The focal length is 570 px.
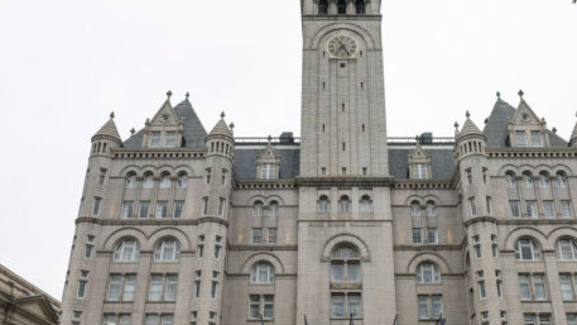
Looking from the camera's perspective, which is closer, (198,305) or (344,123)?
(198,305)

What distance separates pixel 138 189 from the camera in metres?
57.8

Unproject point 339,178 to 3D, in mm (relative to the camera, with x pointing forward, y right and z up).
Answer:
(57981, 5210, -1707)

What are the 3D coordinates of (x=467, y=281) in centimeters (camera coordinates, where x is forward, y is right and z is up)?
(5245, 1708, -1134)

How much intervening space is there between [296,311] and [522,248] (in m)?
22.2

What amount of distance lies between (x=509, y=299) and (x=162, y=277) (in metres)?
31.6

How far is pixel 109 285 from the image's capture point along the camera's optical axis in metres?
53.3

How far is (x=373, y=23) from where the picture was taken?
219 feet

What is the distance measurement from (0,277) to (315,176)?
127ft

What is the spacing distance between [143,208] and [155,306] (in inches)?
400

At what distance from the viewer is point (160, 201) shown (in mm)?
57123

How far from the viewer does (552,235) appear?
51.5 m

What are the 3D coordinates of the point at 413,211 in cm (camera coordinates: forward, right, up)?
(5787, 1296, -512)

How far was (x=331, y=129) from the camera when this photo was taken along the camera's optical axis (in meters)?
61.5

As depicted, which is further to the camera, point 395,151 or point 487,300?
point 395,151

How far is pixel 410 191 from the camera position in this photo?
58717mm

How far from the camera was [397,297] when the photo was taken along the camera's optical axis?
2102 inches

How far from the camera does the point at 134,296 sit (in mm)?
52513

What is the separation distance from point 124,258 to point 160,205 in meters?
6.02

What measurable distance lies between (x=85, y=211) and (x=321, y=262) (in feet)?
74.1
